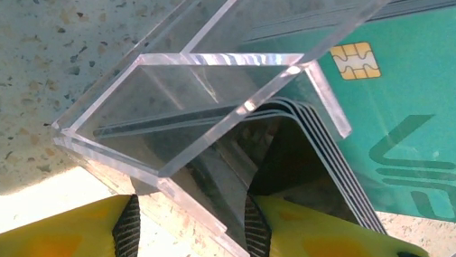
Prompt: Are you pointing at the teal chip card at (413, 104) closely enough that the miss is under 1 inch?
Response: No

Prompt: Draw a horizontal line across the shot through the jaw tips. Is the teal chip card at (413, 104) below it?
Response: No

